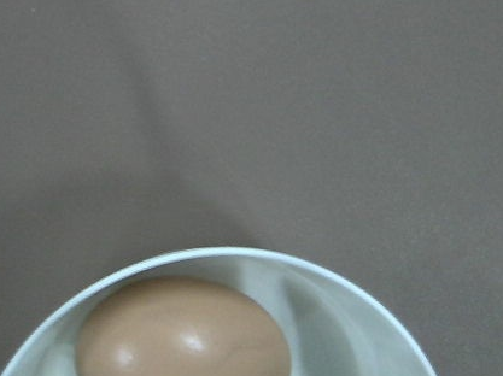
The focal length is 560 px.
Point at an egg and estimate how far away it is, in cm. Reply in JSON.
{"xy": [170, 339], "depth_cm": 14.8}
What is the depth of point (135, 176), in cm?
18.0
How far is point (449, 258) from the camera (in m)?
0.187
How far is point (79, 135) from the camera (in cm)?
17.9
